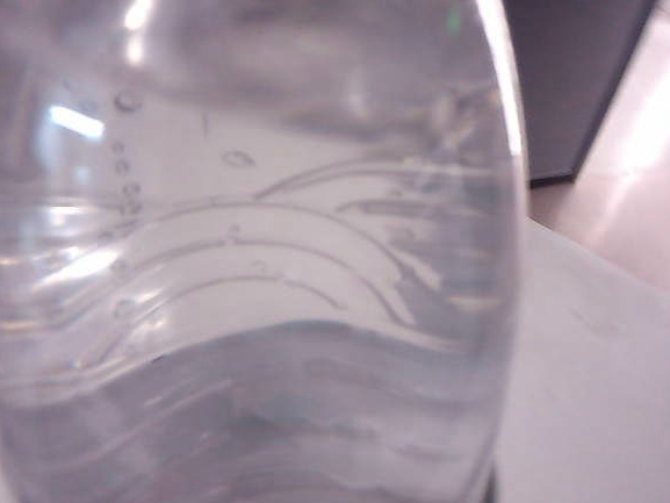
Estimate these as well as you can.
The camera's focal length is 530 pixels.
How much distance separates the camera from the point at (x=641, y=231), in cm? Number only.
206.7
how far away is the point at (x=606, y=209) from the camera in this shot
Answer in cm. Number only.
216.4
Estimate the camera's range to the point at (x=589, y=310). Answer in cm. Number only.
33.7
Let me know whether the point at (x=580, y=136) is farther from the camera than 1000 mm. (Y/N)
Y
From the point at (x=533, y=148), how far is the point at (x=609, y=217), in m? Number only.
0.504
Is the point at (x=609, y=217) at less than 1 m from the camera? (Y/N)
N
